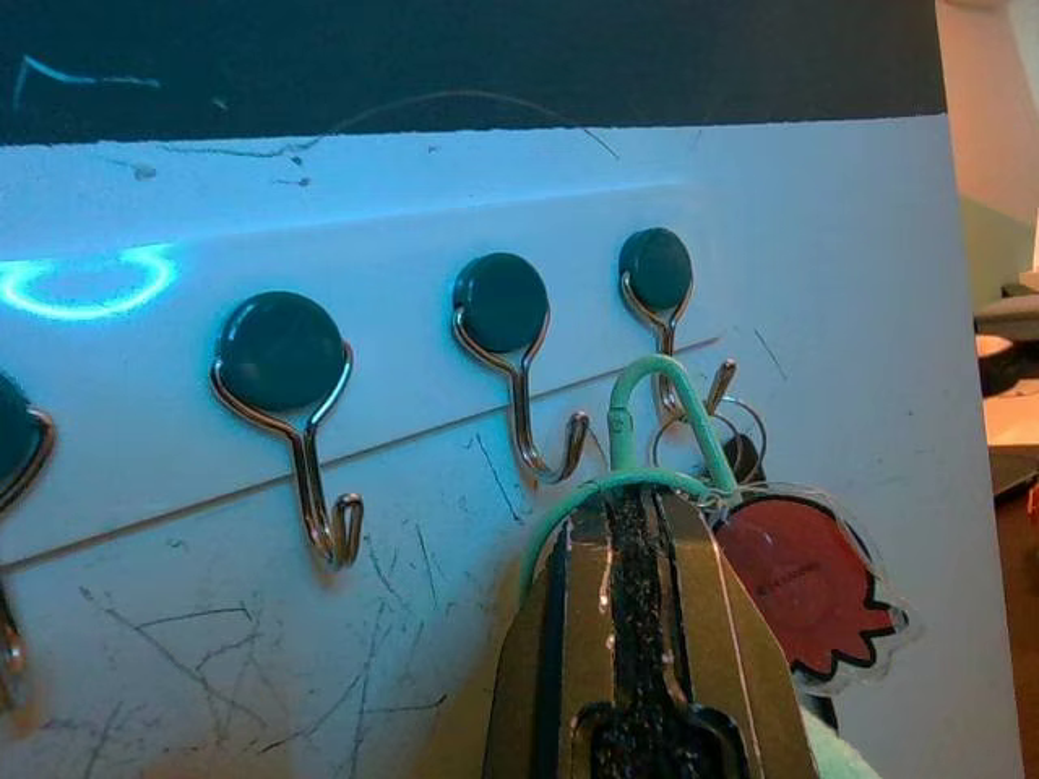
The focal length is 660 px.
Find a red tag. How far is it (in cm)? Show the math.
Pixel: (806, 575)
Opposite edges: (761, 499), (858, 665)
Span in the image = sqrt((858 - 761)^2 + (665 - 499)^2) = 192 px
True span ≈ 2.7 cm
Distance from the camera = focal length * true span / span in the image = 660 * 2.7 / 192 = 9.3 cm
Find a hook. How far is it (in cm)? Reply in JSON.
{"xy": [504, 315], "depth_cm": 12.7}
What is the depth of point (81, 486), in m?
0.091
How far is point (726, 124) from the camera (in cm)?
17.4
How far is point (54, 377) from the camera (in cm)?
9.0
